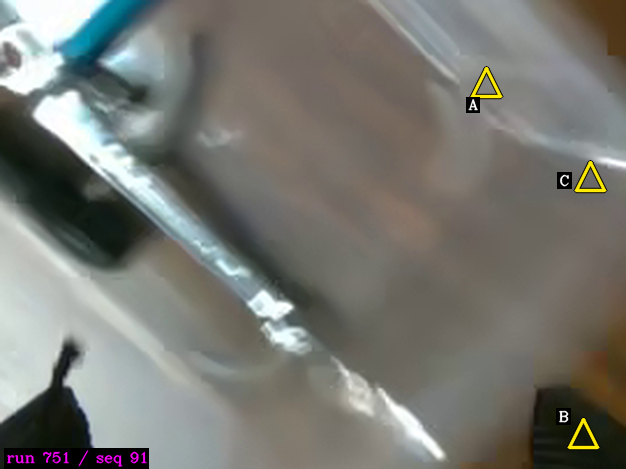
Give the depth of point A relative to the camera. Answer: 28.2 cm.
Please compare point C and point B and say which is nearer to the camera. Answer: Point B.
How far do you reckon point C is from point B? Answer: 22.7 cm.
